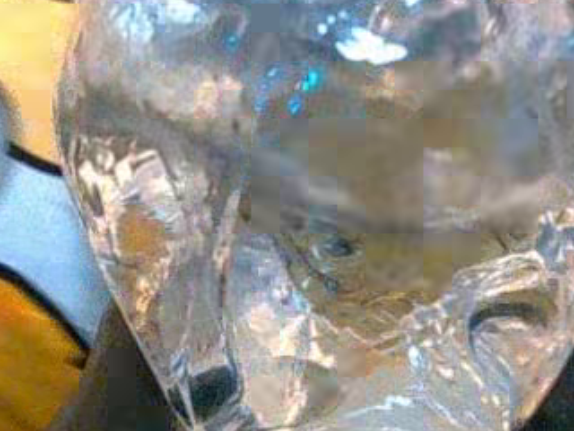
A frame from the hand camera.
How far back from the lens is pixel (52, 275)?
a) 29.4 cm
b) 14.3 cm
a
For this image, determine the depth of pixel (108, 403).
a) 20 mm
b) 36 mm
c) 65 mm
c
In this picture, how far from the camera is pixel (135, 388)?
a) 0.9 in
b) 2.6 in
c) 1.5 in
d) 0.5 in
b
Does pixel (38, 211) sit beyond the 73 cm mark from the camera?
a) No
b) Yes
a
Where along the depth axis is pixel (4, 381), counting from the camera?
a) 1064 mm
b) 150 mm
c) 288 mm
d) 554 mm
c
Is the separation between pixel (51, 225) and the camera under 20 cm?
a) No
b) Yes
a
